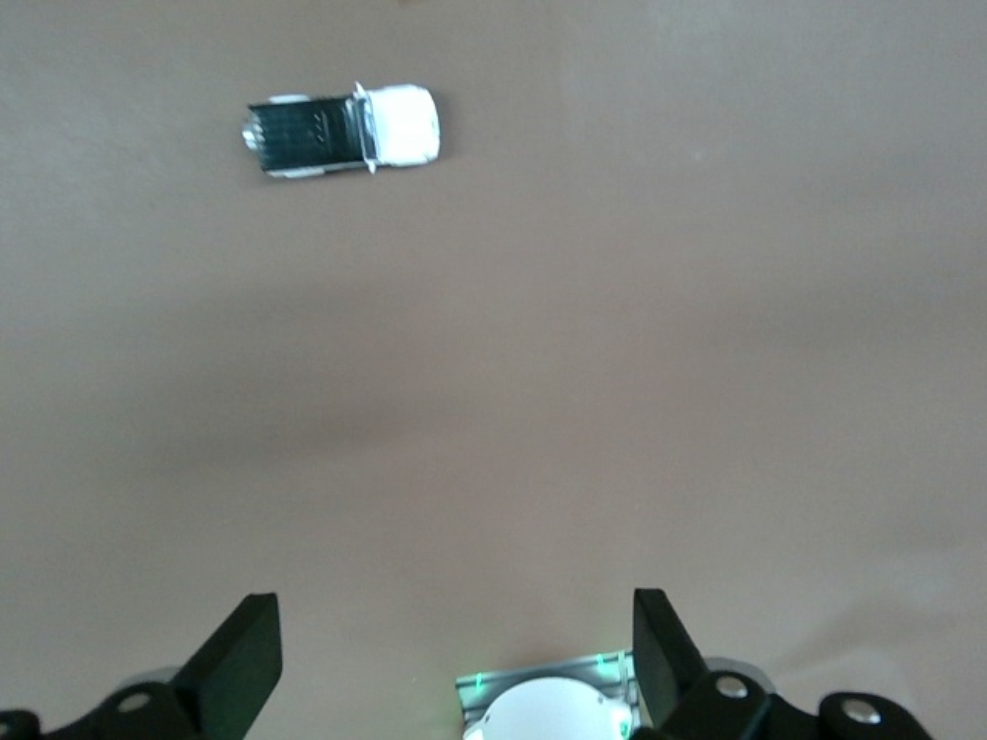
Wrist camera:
The jeep — how much sideways and how much up or down to line up in centimeters? -> Translate 10.0 cm to the left and 21.1 cm up.
How deep is the jeep relative to the fingertips, in the gripper's pointing direction in centimeters? -> Around 27.1 cm forward.
